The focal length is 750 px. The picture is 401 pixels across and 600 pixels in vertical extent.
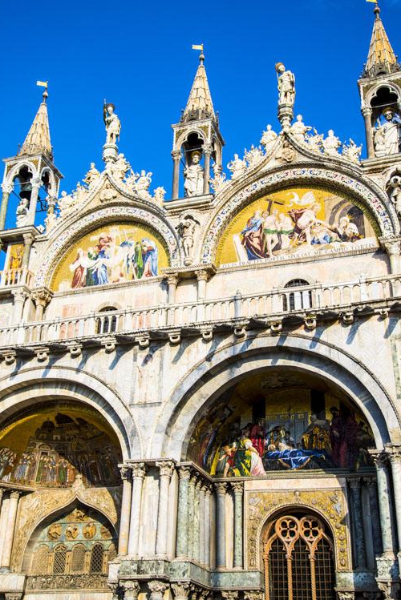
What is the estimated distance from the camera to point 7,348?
19483 mm

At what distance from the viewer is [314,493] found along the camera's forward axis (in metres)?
17.9

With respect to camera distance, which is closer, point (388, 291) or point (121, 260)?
point (388, 291)

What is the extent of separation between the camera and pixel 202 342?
17.9 meters

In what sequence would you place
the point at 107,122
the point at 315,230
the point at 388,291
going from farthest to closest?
1. the point at 107,122
2. the point at 315,230
3. the point at 388,291

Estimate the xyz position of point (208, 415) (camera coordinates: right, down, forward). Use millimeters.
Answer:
(185, 2802, 18150)

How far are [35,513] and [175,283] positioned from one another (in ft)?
24.1

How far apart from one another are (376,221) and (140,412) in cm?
812

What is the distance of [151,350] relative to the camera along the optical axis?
18.3 meters

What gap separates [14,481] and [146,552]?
5.57m

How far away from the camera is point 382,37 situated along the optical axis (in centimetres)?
2310

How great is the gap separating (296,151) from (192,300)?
5331 millimetres

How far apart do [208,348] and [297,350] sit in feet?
7.05

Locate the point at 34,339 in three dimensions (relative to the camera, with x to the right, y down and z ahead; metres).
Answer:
(-4.53, 1.07, 20.40)

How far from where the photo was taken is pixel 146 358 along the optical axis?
18.3 meters

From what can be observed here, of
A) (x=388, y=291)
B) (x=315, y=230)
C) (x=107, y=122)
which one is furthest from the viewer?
(x=107, y=122)

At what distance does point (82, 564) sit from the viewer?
1965cm

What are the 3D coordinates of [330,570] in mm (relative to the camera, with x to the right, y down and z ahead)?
(3026, 6333, 17469)

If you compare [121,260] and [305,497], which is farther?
[121,260]

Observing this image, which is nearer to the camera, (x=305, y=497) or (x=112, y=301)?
(x=305, y=497)

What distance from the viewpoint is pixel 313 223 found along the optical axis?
2087 cm

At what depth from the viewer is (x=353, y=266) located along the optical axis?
19.8 meters

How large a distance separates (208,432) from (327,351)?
12.6 ft
